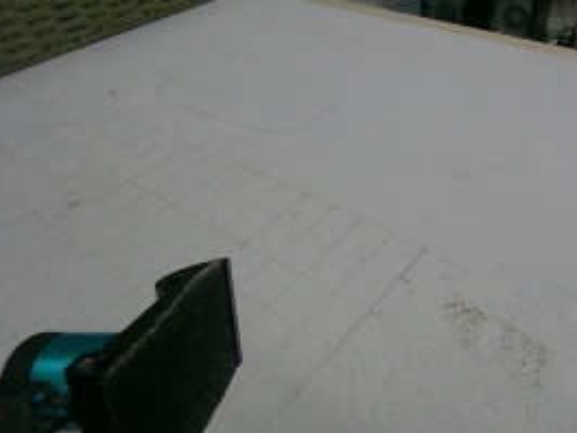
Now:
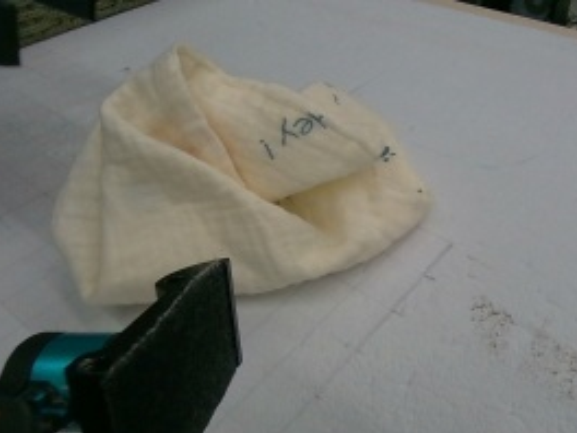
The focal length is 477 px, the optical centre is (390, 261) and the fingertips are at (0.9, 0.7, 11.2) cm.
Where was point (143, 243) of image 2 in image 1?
[126, 251]
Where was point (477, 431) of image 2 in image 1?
[450, 421]
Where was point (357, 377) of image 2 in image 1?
[336, 374]
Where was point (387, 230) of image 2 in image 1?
[364, 236]
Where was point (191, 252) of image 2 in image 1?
[175, 256]
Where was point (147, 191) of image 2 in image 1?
[132, 203]
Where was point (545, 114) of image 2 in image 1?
[514, 124]
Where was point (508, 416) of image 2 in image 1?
[479, 406]
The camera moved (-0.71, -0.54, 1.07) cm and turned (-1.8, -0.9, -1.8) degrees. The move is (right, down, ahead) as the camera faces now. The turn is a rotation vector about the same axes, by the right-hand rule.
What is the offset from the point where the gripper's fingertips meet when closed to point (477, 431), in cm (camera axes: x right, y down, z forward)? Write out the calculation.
Same point in image 1: (450, 421)
Lens distortion: small
With the camera's turn undone = (450, 421) rotated by (1.8, 0.9, 1.8) degrees = (452, 407)
Disparity in x = 452 - 477 = -25 px
Pixels from centre = 452 - 390 = 62 px
Depth = (focal length * move right - pixels from centre * move ahead) / disparity = (477 * (-0.71) - 62 * 1.07) / (-25) = (-338.67 - 66.34) / (-25) = -405.01 / (-25) = 16.2 cm
Right of the camera = (x - centre x) * depth / focal length = (477 - 390) * 16.2 / 477 = 3.0 cm
Down from the camera = (y - centre y) * depth / focal length = (431 - 261) * 16.2 / 477 = 5.8 cm
Offset = (right, down, depth) - fingertips = (3.0, 5.8, 16.2) - (0.9, 0.7, 11.2) = (2.1, 5.1, 5.0) cm
Is that point where the fingertips would close? no
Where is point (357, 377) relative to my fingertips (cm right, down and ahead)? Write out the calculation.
Same point in image 1: (336, 374)
Lens distortion: small
With the camera's turn undone = (336, 374) rotated by (1.8, 0.9, 1.8) degrees = (341, 356)
Disparity in y = 356 - 377 = -21 px
Pixels from centre = 356 - 261 = 95 px
Depth = (focal length * move down - pixels from centre * move ahead) / disparity = (477 * (-0.54) - 95 * 1.07) / (-21) = (-257.58 - 101.65) / (-21) = -359.23 / (-21) = 17.1 cm
Right of the camera = (x - centre x) * depth / focal length = (357 - 390) * 17.1 / 477 = -1.2 cm
Down from the camera = (y - centre y) * depth / focal length = (377 - 261) * 17.1 / 477 = 4.2 cm
Offset = (right, down, depth) - fingertips = (-1.2, 4.2, 17.1) - (0.9, 0.7, 11.2) = (-2.1, 3.5, 5.9) cm
Is that point where the fingertips would close? no
